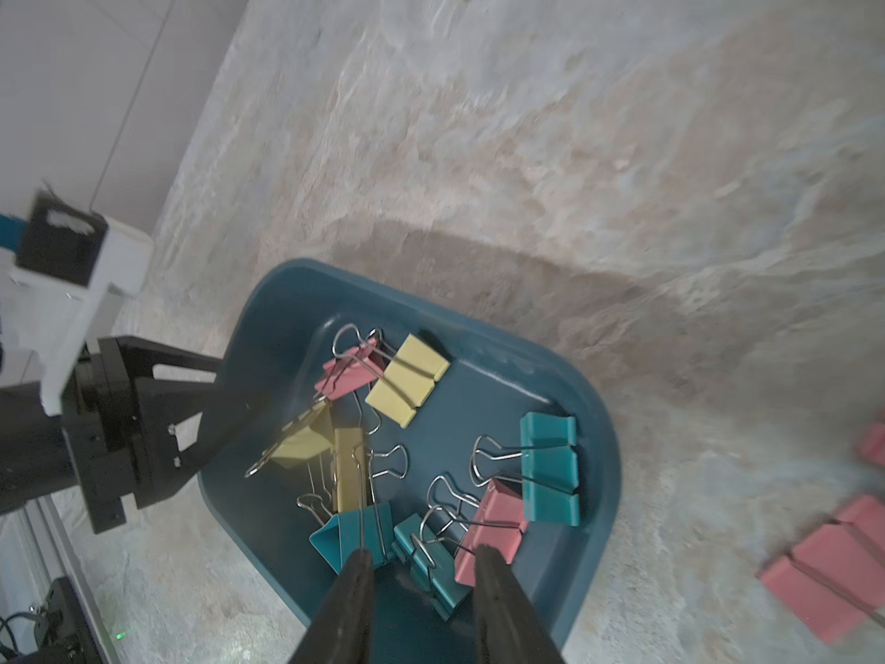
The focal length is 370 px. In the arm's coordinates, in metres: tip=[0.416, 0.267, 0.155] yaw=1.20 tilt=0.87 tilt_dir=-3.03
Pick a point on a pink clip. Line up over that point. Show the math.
Pink clip: pixel (500, 506)
Where the gripper would land: (525, 518)
Offset right in the picture ≈ -0.015 m
Offset up in the picture ≈ 0.005 m
Picture right, in the arm's axes = (cos(yaw), sin(yaw)) = (cos(1.20), sin(1.20)) = (0.362, 0.932)
Picture up, in the arm's axes = (-sin(yaw), cos(yaw)) = (-0.932, 0.362)
Move = offset right × picture right + offset up × picture up = -0.015 × (0.362, 0.932) + 0.005 × (-0.932, 0.362) = (-0.010, -0.012) m
Target = tip + move = (0.416, 0.267) + (-0.010, -0.012) = (0.406, 0.255) m
Length of the move = √((-0.010)² + (-0.012)²) = 0.016 m
Lined up before the move (within 0.02 m)? 0.016 < 0.02, so yes
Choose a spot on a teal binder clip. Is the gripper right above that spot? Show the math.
Teal binder clip: pixel (547, 478)
Where the gripper would land: (525, 518)
Offset right in the picture ≈ 0.011 m
Offset up in the picture ≈ 0.018 m
Picture right, in the arm's axes = (cos(yaw), sin(yaw)) = (cos(1.20), sin(1.20)) = (0.362, 0.932)
Picture up, in the arm's axes = (-sin(yaw), cos(yaw)) = (-0.932, 0.362)
Move = offset right × picture right + offset up × picture up = 0.011 × (0.362, 0.932) + 0.018 × (-0.932, 0.362) = (-0.013, 0.017) m
Target = tip + move = (0.416, 0.267) + (-0.013, 0.017) = (0.403, 0.284) m
Length of the move = √((-0.013)² + 0.017²) = 0.021 m
Lined up (within 0.02 m)? 0.021 ≥ 0.02, so no
